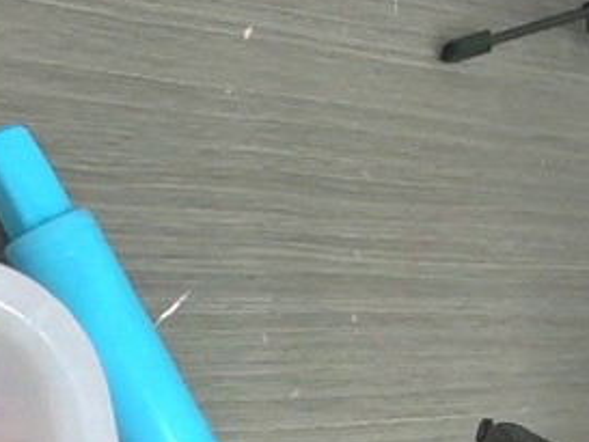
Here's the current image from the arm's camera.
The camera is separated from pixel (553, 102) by 47.2 centimeters.
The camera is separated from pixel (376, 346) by 38.4 centimeters.
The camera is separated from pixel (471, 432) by 40.0 centimeters.
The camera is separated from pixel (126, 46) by 35.8 centimeters.
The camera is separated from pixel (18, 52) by 33.4 centimeters.
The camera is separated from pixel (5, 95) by 32.8 centimeters.
